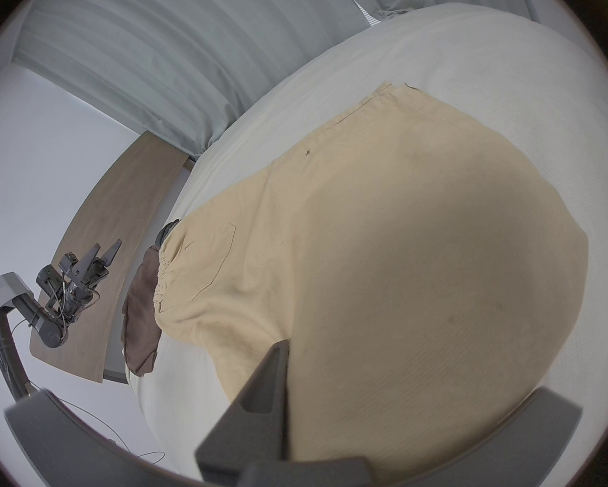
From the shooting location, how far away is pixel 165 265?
28.6cm

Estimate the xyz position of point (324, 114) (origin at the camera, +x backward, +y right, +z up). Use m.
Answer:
(-0.245, 0.034, 0.198)

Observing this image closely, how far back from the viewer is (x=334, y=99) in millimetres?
252

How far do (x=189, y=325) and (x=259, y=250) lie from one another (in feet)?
0.432

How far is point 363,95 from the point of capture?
206 mm

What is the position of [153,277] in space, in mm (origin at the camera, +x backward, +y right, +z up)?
(-377, -393, -87)

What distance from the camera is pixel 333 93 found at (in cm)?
26.7

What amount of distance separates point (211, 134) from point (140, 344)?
129.1 centimetres

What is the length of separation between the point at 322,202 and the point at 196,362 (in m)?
0.247

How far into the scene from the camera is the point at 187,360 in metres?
0.197

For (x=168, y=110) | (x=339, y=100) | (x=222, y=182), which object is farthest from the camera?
(x=168, y=110)

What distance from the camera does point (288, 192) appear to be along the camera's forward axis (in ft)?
0.638

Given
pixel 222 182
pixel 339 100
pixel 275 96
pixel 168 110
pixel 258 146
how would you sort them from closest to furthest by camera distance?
pixel 339 100
pixel 258 146
pixel 222 182
pixel 275 96
pixel 168 110

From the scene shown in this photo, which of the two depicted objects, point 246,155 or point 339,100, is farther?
point 246,155

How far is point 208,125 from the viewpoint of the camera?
998 millimetres

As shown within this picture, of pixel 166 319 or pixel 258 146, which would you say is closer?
pixel 166 319

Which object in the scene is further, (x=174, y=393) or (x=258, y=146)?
(x=258, y=146)

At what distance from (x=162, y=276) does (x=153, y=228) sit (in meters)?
0.846

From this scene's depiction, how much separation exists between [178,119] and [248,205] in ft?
4.247

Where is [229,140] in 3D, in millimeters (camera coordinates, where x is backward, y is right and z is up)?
(-694, -322, 455)

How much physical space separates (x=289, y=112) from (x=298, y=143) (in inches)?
8.08

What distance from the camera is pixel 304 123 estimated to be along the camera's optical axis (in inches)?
10.66

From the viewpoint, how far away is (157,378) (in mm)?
239
